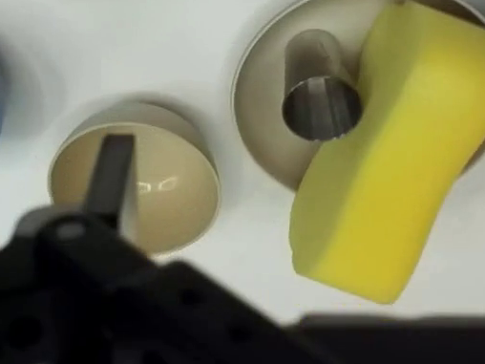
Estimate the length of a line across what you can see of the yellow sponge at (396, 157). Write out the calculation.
Real size ≈ 21.0 cm
Endpoints: (337, 287), (460, 19)
Apparent size = √((460 - 337)² + (287 - 19)²) = 295 px
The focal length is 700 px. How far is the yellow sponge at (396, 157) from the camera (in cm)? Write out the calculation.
Depth = focal length · real size / apparent size = 700 · 21.0 / 295 = 49.8 cm
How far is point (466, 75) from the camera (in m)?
0.46
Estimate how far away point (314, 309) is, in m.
0.78
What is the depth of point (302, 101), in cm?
53.4
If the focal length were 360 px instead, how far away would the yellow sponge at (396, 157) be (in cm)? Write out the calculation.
Depth = focal length · real size / apparent size = 360 · 21.0 / 295 = 25.6 cm
